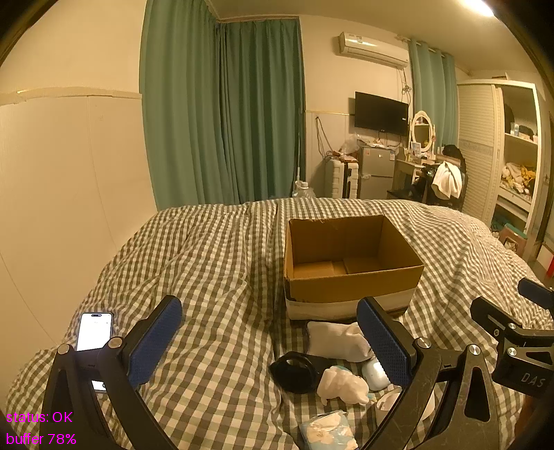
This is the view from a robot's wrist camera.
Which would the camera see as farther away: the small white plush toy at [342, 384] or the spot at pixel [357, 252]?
spot at pixel [357, 252]
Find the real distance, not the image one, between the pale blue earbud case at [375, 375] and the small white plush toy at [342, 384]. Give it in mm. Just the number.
61
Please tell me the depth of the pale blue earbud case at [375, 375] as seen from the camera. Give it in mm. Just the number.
214
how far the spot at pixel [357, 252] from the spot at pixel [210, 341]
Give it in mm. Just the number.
371
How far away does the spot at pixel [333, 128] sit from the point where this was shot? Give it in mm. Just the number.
2155
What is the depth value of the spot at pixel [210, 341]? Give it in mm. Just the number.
245
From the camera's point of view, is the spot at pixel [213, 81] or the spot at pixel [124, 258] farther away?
spot at pixel [213, 81]
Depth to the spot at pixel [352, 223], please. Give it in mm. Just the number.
437
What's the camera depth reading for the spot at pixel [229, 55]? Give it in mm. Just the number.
1790
